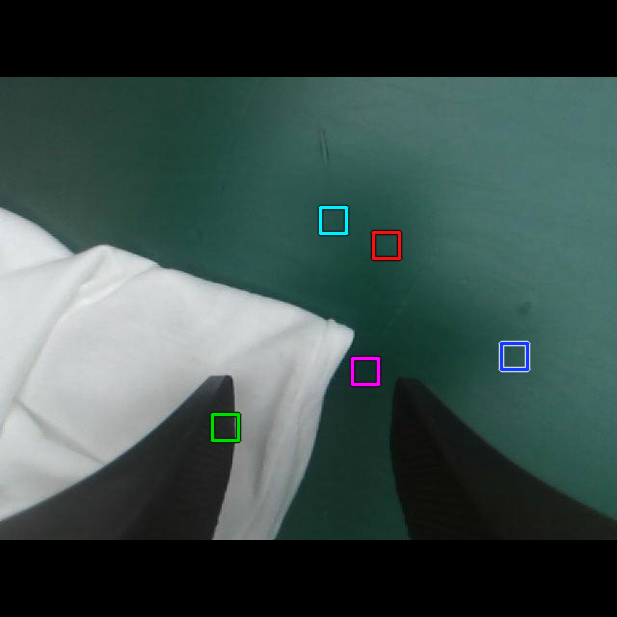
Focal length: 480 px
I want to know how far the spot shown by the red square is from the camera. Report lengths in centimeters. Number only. 14.0
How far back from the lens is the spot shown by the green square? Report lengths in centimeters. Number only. 11.0
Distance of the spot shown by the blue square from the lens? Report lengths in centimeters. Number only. 13.9
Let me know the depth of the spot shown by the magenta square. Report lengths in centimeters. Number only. 14.6
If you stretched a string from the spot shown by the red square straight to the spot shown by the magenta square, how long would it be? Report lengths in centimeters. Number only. 3.9
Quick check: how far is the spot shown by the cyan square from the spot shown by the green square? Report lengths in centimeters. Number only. 6.6
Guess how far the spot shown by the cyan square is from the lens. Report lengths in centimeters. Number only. 14.1
